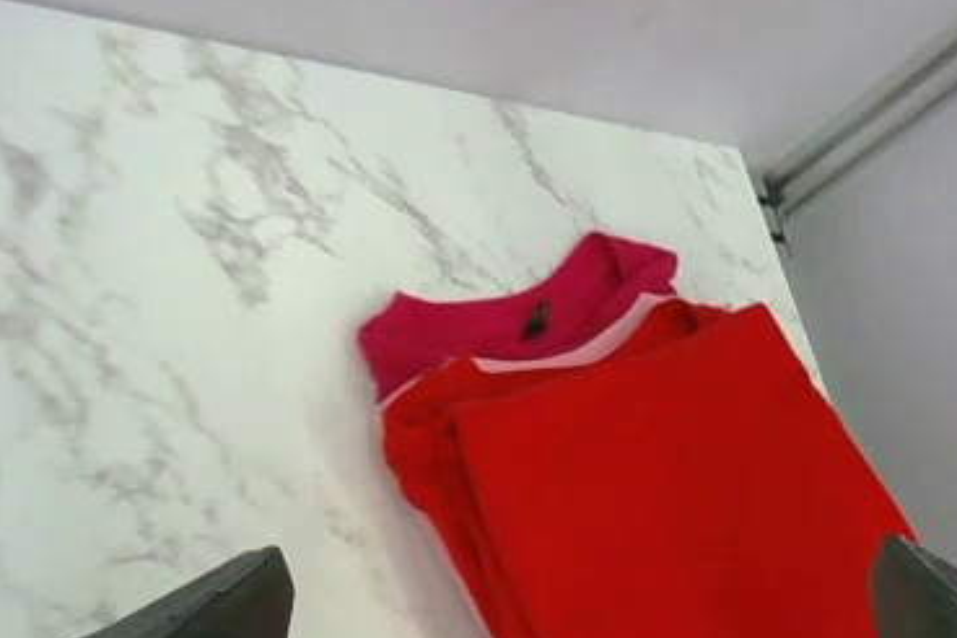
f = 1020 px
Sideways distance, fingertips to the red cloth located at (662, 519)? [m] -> 0.033 meters right
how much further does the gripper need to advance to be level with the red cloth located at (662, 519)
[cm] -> ~16.6 centimeters
